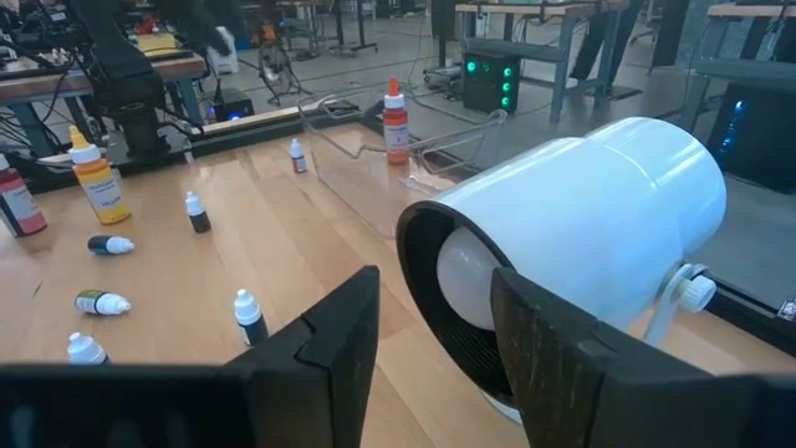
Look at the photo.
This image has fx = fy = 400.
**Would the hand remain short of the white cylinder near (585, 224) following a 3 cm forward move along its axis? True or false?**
True

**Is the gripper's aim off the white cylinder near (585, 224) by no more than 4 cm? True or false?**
False

